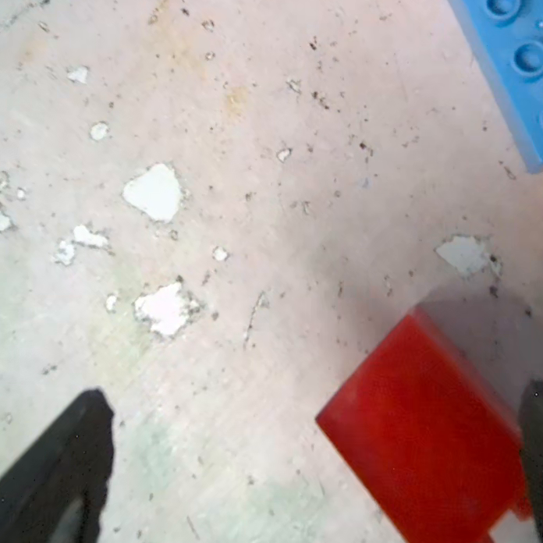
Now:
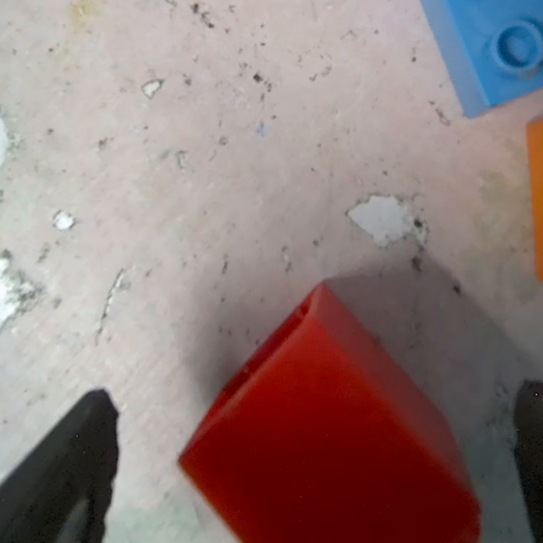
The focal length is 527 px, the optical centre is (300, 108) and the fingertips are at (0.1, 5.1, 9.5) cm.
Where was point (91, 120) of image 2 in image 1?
[240, 179]
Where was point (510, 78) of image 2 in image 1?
out of view
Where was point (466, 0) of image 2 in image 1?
[519, 84]
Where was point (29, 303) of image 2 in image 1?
[195, 316]
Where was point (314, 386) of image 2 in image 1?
[408, 388]
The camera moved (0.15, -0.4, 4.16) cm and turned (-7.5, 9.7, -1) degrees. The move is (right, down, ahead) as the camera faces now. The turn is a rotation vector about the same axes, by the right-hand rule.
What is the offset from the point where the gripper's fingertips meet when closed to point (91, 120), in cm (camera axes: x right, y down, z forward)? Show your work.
Match in image 1: (240, 179)
Lens distortion: small
Without the rotation = (240, 179) rotated by (7.5, -9.7, 1) degrees = (147, 109)
Shift in x = 147 - 91 = 56 px
Pixels from centre = 147 - 300 = -153 px
Depth = (focal length * move right - pixels from centre * move ahead) / shift = (527 * 0.15 - (-153) * 4.16) / 56 = (79.05 - (-636.48)) / 56 = 715.53 / 56 = 12.8 cm
Right of the camera = (x - centre x) * depth / focal length = (91 - 300) * 12.8 / 527 = -5.1 cm
Down from the camera = (y - centre y) * depth / focal length = (120 - 108) * 12.8 / 527 = 0.3 cm
From the fingertips = (right, down, depth) - fingertips = (-5.1, 0.3, 12.8) - (0.1, 5.1, 9.5) = (-5.2, -4.8, 3.3) cm
Between the fingers? no
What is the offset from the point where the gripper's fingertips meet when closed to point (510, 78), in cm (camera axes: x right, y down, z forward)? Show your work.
Match in image 1: out of view, so can't triangulate
Depth by eye ≈ 10.1 cm
Right of the camera = (x - centre x) * depth / focal length = (510 - 300) * 10.1 / 527 = 4.0 cm
Down from the camera = (y - centre y) * depth / focal length = (78 - 108) * 10.1 / 527 = -0.6 cm
From the fingertips = (right, down, depth) - fingertips = (4.0, -0.6, 10.1) - (0.1, 5.1, 9.5) = (3.9, -5.7, 0.6) cm
Between the fingers? no
